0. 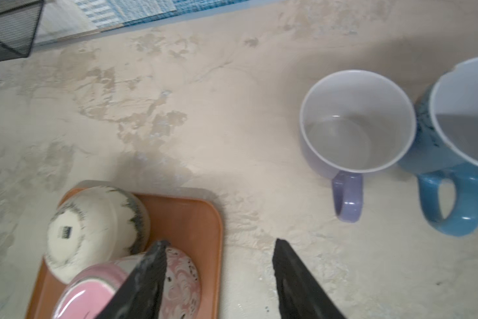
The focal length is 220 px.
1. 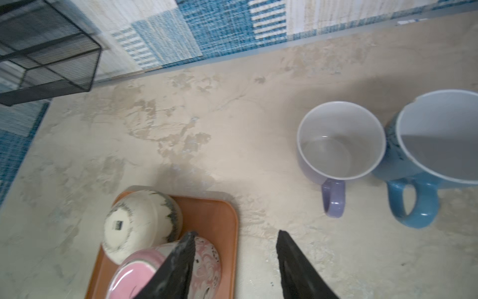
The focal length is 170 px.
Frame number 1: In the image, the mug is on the right.
